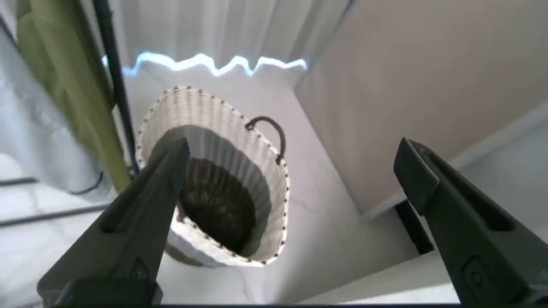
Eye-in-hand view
<question>Tell me the distance from the camera to the spot at pixel <320, 259>. A rough figure will do. Say it as you would aloud.</question>
<answer>four feet</answer>
<question>How far is the spot at pixel <306, 144> from where the picture was taken? A rough figure will do. Say it as you would aloud.</question>
<answer>five feet</answer>
<question>From where the camera stands, is the spot at pixel <213, 234> or the spot at pixel <253, 49> closer?</question>
<answer>the spot at pixel <213, 234></answer>
<question>How far into the scene is the spot at pixel <316, 64>, counting from the camera? A rough figure will do. Say it as you would aloud.</question>
<answer>five feet</answer>
<question>which is deeper the spot at pixel <339, 230> or the spot at pixel <20, 137></question>
<answer>the spot at pixel <339, 230></answer>
<question>How far off is the spot at pixel <316, 64> from the spot at pixel <213, 234>? A rough figure will do. Say it as you would aloud.</question>
<answer>three feet</answer>
